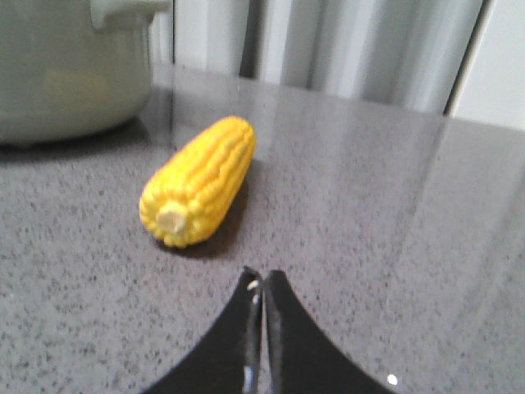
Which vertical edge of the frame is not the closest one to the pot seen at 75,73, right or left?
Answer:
Right
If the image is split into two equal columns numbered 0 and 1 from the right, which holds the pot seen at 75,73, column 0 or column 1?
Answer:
Column 1
